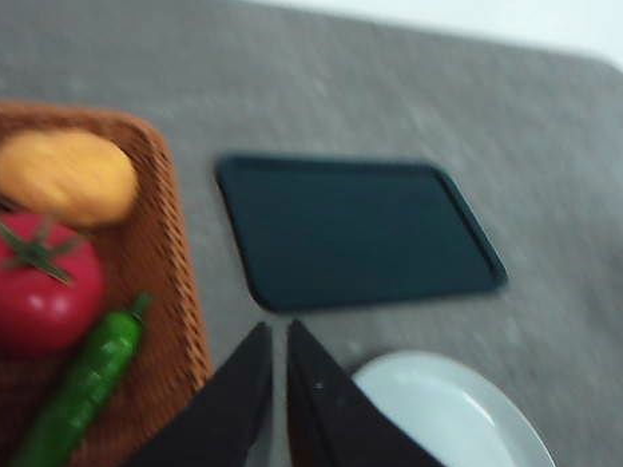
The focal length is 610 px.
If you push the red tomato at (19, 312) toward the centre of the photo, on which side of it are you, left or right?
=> left
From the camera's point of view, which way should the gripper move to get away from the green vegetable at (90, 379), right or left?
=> right
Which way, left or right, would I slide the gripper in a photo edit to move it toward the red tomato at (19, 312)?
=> left
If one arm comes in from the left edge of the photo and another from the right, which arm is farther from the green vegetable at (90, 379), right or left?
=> right
